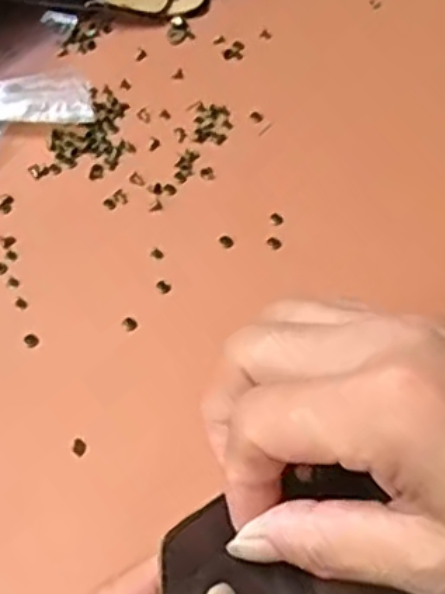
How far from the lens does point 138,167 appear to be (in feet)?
1.197

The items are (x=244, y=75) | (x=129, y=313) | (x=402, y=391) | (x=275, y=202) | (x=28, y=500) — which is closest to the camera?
(x=402, y=391)

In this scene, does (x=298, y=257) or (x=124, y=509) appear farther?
(x=298, y=257)

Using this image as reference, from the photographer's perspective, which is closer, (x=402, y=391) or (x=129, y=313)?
(x=402, y=391)

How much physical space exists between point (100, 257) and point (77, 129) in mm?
76

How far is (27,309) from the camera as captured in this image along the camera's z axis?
1.063 feet

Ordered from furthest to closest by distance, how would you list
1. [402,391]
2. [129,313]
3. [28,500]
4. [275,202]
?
1. [275,202]
2. [129,313]
3. [28,500]
4. [402,391]

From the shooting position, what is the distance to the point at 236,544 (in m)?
0.231

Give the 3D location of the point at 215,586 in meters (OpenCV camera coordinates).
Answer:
(-0.002, 0.080, 0.227)

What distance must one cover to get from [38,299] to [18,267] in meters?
0.019

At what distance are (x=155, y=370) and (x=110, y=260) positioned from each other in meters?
0.054

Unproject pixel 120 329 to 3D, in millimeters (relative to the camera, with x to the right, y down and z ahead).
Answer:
(-41, 13, 318)

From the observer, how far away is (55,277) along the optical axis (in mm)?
331

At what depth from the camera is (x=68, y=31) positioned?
0.412 metres

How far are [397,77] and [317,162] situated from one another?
6.5 cm

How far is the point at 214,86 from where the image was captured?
38.9 cm

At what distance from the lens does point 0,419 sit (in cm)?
29.9

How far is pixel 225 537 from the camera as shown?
0.233 metres

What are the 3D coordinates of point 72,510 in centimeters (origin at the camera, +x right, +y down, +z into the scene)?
(-5.4, 7.6, 28.7)

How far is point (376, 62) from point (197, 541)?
26.1cm

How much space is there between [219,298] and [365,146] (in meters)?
0.106

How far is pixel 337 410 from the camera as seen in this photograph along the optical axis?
0.199m

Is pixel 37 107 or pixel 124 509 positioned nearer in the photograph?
pixel 124 509
